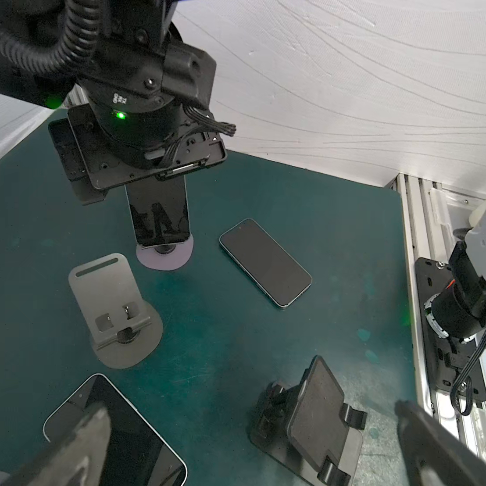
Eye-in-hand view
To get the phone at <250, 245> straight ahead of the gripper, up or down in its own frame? Down.
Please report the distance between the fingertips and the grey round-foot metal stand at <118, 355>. 31.3 cm.
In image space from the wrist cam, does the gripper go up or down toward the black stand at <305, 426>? Down.
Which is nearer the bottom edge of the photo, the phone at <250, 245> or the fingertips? The fingertips.
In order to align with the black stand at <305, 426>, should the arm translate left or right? Right.
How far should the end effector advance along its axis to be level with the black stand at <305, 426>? 9.2 cm.
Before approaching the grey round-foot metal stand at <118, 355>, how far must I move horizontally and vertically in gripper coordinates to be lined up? 16.2 cm left, 17.5 cm down.
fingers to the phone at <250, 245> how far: 37.5 cm.
